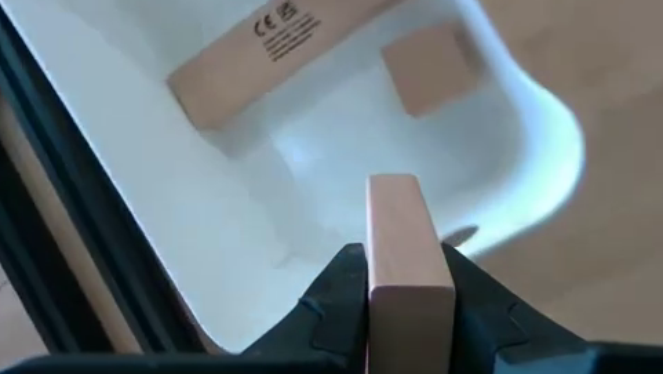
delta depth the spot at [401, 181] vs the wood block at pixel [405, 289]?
4.4 cm
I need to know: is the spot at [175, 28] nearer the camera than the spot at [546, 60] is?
No
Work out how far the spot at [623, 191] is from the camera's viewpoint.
19.2 cm
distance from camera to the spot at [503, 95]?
19.7 cm
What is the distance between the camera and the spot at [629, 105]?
18.8 cm
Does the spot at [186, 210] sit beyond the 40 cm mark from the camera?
No
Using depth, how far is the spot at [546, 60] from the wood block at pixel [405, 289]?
16.3 cm
